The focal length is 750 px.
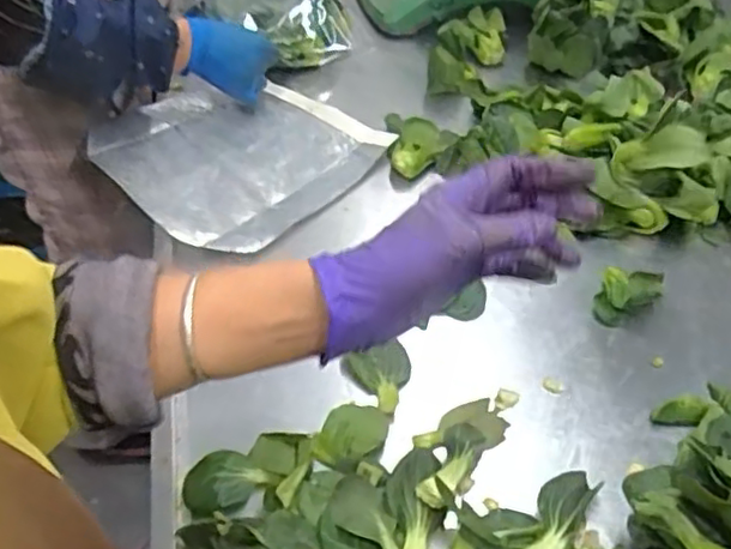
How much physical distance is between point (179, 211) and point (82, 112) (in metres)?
0.169

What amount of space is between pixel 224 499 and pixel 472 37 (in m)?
0.767

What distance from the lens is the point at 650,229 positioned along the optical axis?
33.74 inches

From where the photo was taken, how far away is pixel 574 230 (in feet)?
2.809

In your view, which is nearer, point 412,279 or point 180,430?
point 412,279

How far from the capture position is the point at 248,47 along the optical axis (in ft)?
3.011

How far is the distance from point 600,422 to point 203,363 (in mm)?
413

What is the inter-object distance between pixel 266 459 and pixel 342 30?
64.2 cm

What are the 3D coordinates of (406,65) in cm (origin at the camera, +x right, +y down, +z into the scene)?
(6.3, -31.9, 114.0)

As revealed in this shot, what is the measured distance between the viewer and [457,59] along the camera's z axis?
1.028 metres

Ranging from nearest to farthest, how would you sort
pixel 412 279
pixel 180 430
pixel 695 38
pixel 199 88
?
pixel 412 279 < pixel 180 430 < pixel 199 88 < pixel 695 38

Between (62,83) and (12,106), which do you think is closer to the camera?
(62,83)

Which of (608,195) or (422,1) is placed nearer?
(608,195)

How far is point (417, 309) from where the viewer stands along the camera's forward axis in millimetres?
414

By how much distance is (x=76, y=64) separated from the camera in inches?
29.75

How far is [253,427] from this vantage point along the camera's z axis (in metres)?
0.657

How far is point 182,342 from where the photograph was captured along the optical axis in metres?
0.413

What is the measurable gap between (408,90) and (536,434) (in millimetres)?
599

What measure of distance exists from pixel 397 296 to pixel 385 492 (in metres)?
0.268

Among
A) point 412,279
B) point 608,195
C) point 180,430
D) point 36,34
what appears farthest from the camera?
point 608,195

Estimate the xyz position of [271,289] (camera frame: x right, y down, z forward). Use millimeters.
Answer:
(-52, 8, 411)

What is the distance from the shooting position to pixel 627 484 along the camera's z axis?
64.3cm

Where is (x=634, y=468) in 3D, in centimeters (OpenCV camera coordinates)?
(23.3, 16.8, 64.8)
